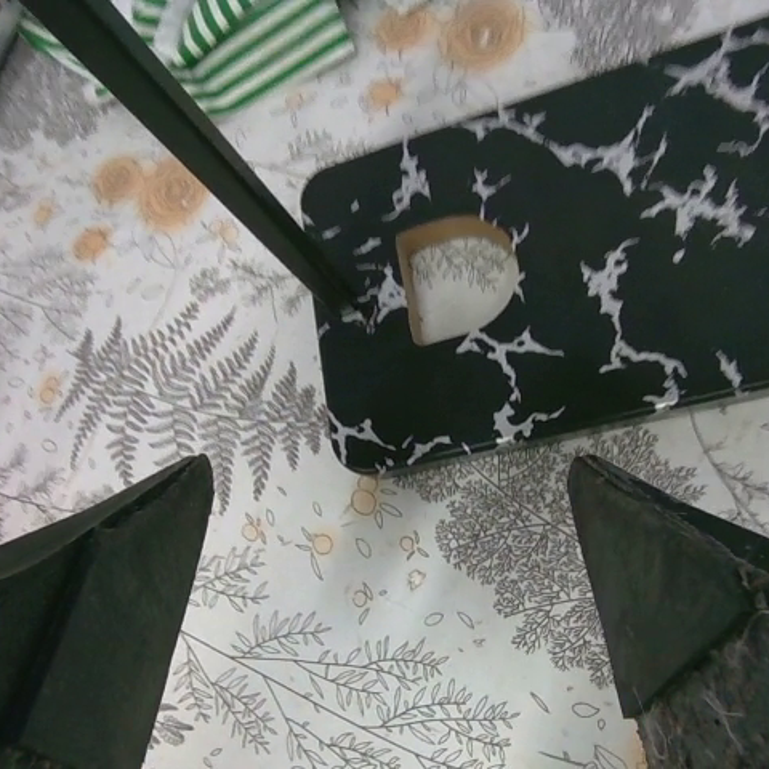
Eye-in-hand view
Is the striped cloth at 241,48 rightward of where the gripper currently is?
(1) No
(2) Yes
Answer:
(1) No
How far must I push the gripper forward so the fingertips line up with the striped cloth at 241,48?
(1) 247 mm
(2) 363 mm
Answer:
(1) 247 mm
